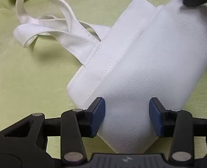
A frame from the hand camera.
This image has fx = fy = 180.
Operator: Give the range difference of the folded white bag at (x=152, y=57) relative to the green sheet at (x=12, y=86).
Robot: roughly -14.2 cm
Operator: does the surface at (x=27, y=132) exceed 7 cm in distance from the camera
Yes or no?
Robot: yes
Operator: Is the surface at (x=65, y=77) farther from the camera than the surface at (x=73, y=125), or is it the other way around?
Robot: the surface at (x=65, y=77)
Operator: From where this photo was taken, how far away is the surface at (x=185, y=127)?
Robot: roughly 8.3 cm
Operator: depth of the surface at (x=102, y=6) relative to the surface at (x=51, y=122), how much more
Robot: roughly 19.2 cm
